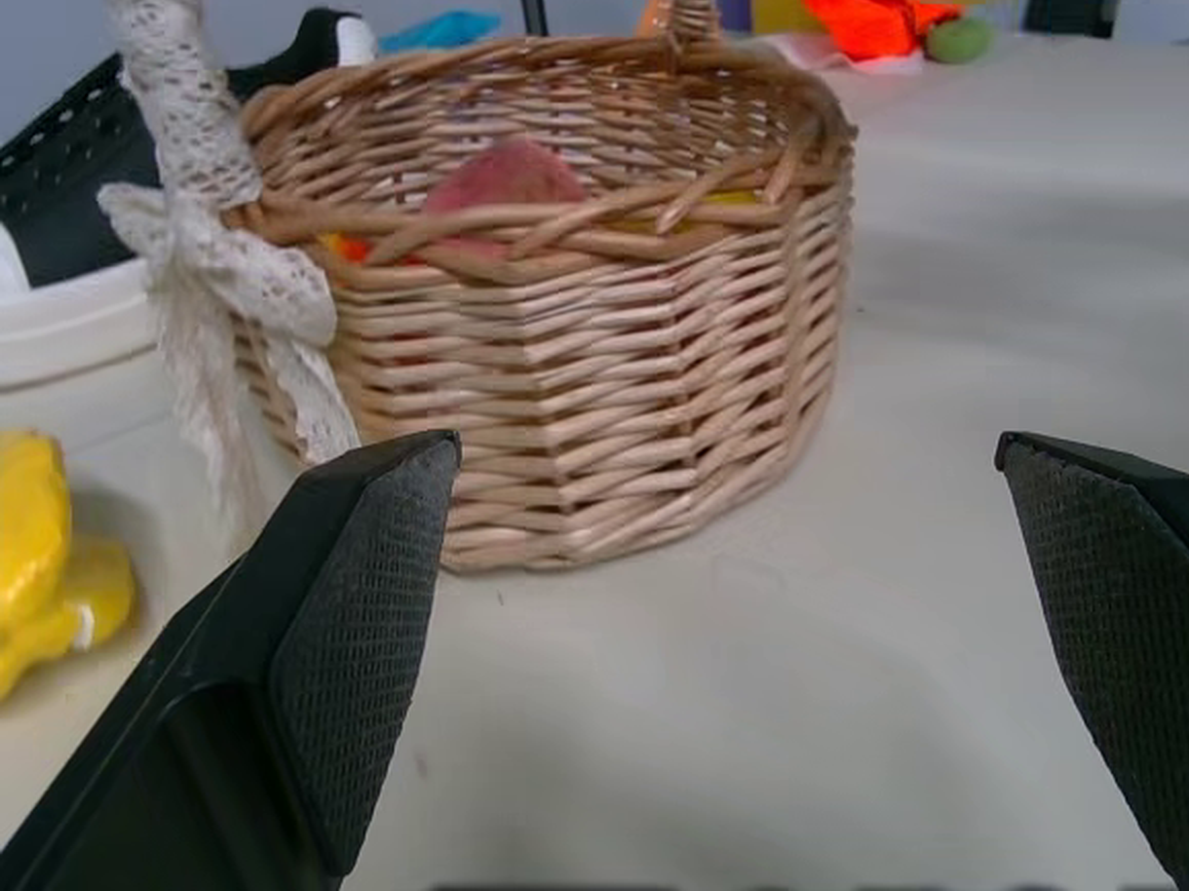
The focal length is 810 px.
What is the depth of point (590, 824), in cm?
15.8
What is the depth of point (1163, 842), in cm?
7.1
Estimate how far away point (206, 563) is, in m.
0.23
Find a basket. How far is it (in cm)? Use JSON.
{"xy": [557, 317], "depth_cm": 17.7}
